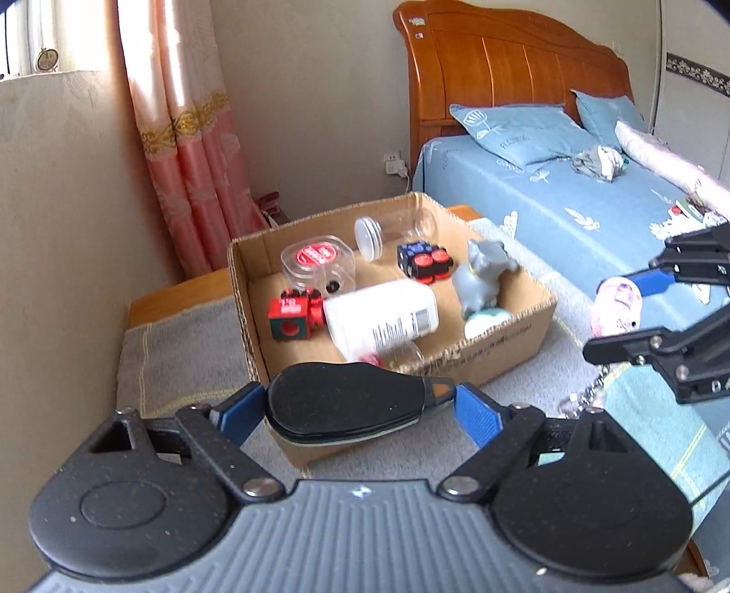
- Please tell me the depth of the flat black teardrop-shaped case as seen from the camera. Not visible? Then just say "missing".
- Looks like 136 mm.
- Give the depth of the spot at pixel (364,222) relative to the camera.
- Maybe 389 mm.
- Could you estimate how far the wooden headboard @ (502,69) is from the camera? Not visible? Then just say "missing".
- 1132 mm.
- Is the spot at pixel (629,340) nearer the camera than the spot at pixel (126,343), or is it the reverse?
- It's the spot at pixel (629,340).
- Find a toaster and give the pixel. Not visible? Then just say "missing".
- missing
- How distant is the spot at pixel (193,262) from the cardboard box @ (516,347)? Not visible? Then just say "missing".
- My estimate is 668 mm.
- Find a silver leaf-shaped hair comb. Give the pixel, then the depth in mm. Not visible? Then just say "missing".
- missing
